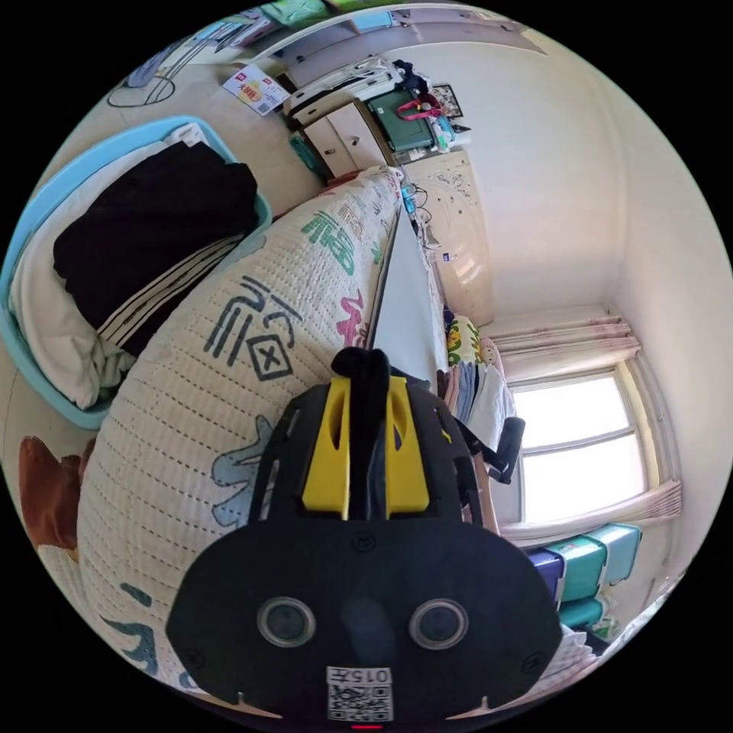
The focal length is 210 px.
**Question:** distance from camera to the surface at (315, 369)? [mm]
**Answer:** approximately 177 millimeters

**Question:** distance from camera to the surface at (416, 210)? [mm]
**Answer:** approximately 1214 millimeters

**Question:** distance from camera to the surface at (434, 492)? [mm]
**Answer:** approximately 62 millimeters

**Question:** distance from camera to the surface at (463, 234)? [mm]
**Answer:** approximately 1693 millimeters

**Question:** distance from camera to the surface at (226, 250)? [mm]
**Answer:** approximately 331 millimeters

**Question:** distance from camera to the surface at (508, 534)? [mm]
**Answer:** approximately 1131 millimeters

